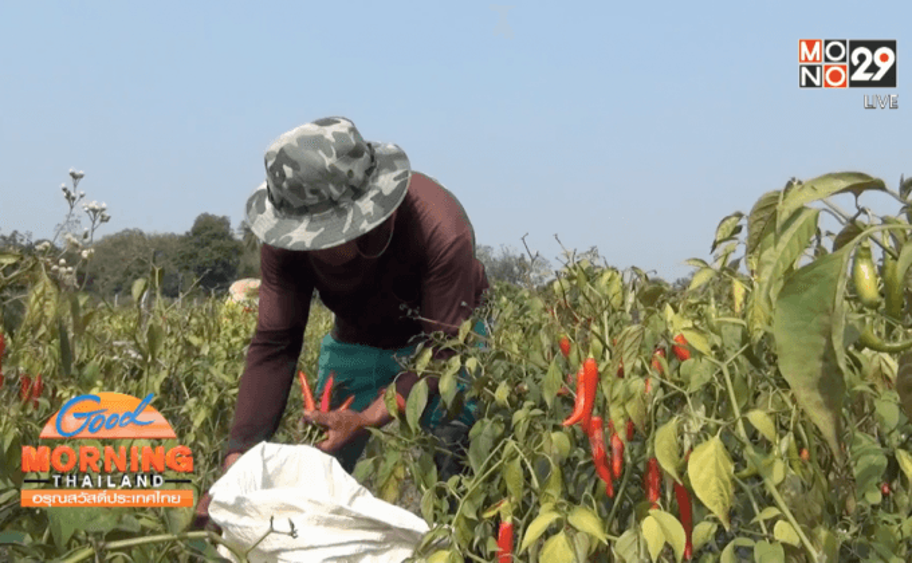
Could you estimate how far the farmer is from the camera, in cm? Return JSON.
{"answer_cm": 298}
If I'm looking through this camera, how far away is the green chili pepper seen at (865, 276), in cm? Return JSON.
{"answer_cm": 165}
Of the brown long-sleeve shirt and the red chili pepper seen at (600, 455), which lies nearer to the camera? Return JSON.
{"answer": "red chili pepper"}
